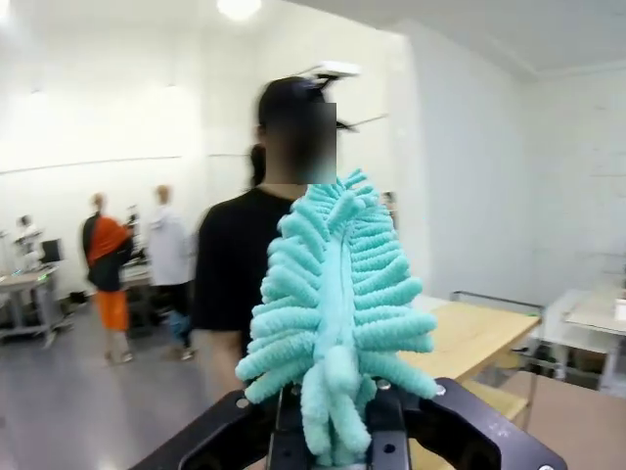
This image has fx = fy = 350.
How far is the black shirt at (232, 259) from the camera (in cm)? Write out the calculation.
True span ≈ 31.7 cm
Edge pixels: (211, 329), (254, 188)
Span in pixels = √((254 - 211)² + (329 - 188)²) = 147 px
Distance from the camera = focal length · true span / span in pixels = 350 · 31.7 / 147 = 75.5 cm
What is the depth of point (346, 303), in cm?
11.0
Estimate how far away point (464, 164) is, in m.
2.183
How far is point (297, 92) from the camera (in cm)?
61.8
